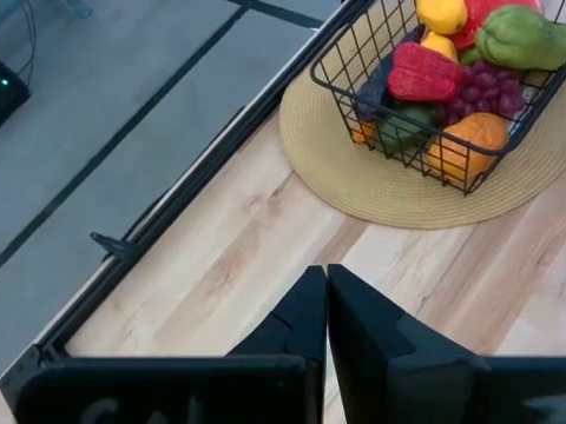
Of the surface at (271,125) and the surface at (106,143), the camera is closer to the surface at (271,125).
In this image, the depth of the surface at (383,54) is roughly 0.56 metres.
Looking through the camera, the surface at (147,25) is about 2.36 metres away.
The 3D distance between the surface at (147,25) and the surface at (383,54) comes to 2.24 metres.
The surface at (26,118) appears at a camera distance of 2.27 metres.
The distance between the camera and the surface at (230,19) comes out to 2.15 metres.
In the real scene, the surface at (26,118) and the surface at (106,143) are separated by 0.71 metres, point to point.
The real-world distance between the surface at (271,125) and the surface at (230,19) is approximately 1.88 metres.
